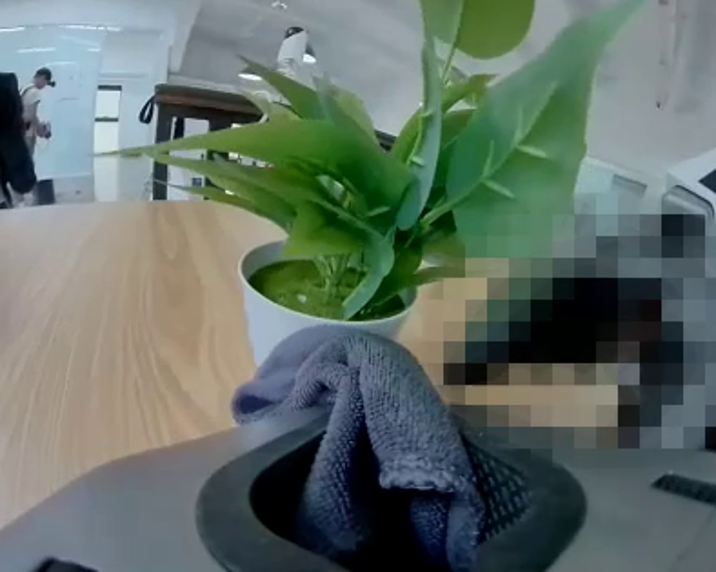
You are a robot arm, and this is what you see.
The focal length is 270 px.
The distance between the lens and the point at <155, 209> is 0.5 metres.
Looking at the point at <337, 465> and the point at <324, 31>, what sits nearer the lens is the point at <337, 465>.
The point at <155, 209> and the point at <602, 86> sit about 6.0 metres from each other.
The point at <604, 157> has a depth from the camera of 3.4 metres.
